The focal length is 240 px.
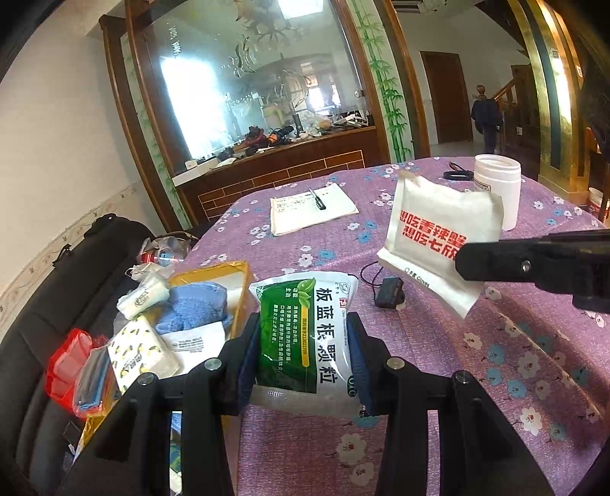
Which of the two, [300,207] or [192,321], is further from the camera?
[300,207]

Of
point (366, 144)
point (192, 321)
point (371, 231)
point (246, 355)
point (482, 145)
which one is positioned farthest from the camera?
point (482, 145)

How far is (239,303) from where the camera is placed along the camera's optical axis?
234 mm

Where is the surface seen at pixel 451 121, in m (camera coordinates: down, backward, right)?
(-2.548, -3.239, 2.781)

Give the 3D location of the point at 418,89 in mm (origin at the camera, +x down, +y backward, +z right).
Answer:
(-873, -888, 597)

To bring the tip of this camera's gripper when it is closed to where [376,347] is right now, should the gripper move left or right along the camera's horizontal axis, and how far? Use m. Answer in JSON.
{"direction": "right", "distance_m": 0.029}

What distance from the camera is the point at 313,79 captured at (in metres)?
1.030

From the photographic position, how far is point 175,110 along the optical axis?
3.833ft

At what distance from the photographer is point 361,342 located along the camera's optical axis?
0.300ft

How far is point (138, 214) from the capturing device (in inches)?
55.09

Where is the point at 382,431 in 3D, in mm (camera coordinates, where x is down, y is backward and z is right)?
(131, -133, 59)

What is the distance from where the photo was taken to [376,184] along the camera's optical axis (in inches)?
20.76

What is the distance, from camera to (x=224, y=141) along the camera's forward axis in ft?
4.253

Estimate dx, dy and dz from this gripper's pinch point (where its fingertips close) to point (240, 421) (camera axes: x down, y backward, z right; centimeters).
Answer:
(10.9, -3.1, -5.5)

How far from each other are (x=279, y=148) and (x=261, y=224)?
751 mm

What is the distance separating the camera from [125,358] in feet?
0.443

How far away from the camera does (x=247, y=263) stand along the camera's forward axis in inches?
11.73

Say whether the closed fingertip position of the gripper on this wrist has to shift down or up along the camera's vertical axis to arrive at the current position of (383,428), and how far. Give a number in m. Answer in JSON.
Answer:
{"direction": "down", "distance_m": 0.094}

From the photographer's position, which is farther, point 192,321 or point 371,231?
point 371,231

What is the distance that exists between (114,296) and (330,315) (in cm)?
116.9

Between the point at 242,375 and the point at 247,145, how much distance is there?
1.346 metres

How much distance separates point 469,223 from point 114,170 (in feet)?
6.239

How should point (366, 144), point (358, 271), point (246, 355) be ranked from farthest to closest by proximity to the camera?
point (366, 144), point (358, 271), point (246, 355)

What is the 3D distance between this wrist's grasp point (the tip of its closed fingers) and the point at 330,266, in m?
0.165

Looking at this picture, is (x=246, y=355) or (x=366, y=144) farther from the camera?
(x=366, y=144)

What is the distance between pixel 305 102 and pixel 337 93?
0.621 feet

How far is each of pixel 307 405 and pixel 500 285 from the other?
0.830 ft
